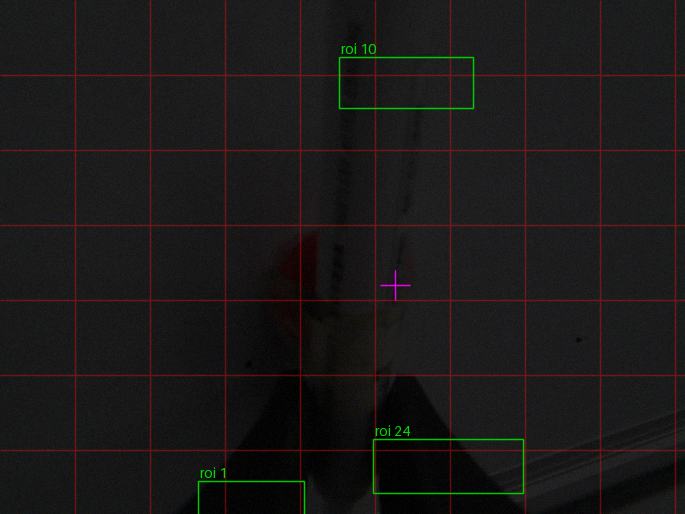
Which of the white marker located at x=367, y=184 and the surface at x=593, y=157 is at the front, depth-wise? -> the white marker located at x=367, y=184
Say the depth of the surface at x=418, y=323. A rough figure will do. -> 14 cm
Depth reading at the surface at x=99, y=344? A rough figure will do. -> 12 cm
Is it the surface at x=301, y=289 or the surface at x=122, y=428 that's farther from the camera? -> the surface at x=122, y=428
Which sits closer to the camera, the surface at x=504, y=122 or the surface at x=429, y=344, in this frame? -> the surface at x=504, y=122
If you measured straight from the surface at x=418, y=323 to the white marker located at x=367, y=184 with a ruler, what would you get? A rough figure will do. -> 7 cm
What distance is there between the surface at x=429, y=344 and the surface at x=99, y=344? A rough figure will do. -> 7 cm
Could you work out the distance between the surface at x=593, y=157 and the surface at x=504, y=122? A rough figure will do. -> 3 cm
